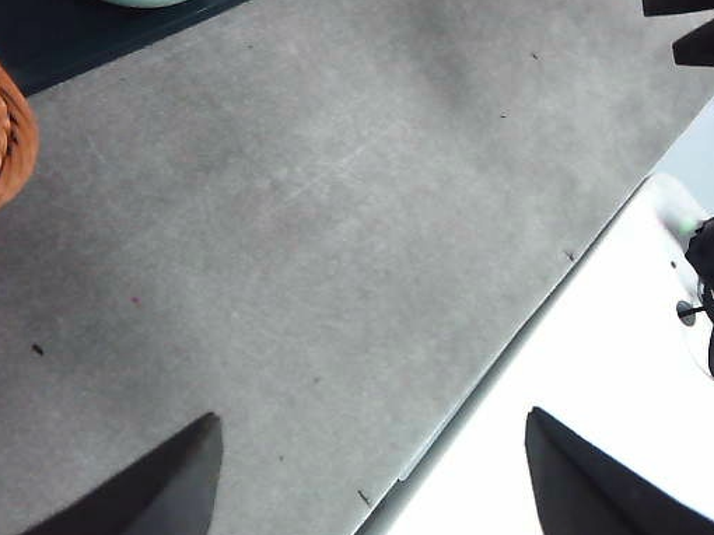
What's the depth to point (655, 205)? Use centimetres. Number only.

48.4

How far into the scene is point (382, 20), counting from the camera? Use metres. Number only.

0.418

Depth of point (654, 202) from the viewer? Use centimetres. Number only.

48.5

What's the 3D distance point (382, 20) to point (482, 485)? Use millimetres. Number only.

294

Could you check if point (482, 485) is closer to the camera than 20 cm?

No.

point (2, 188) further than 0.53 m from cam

No.

